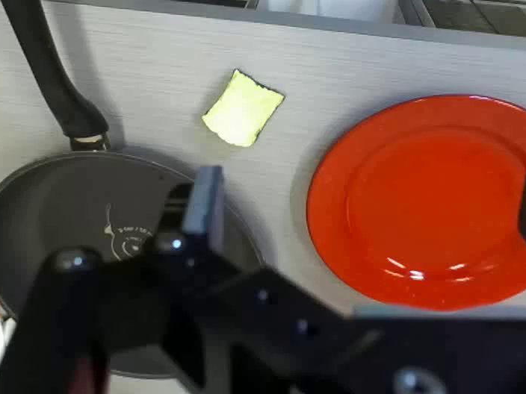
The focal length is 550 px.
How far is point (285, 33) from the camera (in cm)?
49.2
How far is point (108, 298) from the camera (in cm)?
10.2
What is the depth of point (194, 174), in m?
0.57
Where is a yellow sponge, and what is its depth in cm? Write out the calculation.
Position in the image: (243, 109)
Endpoints: (221, 139), (259, 83)
Span in pixels = sqrt((259 - 221)^2 + (139 - 83)^2) = 68 px
Actual span ≈ 6.7 cm
Distance = focal length * actual span / span in pixels = 550 * 6.7 / 68 = 54.2 cm
